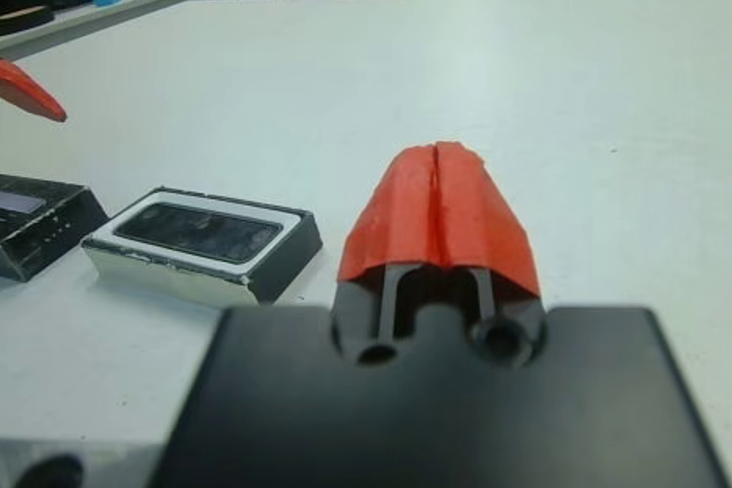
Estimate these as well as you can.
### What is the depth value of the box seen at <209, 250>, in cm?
I'd say 20.9 centimeters.

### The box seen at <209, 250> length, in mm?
I'd guess 108 millimeters.

